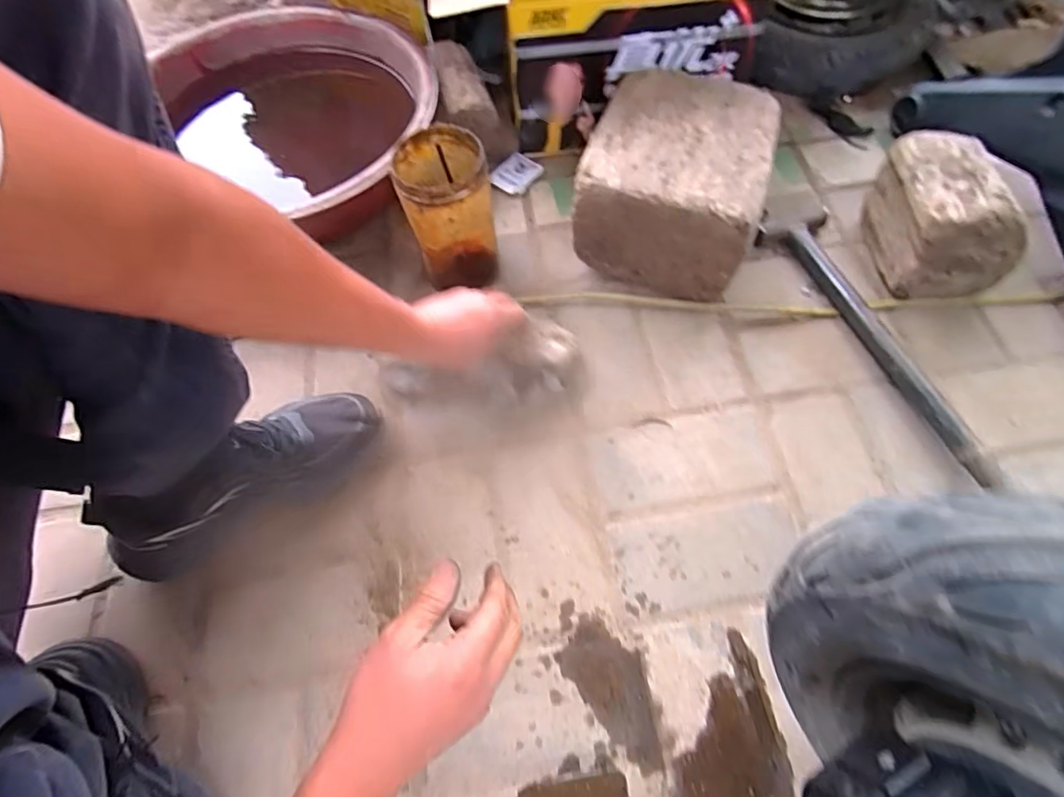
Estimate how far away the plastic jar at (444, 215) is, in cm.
61.8
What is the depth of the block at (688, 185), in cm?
64.0
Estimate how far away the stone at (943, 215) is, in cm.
61.2
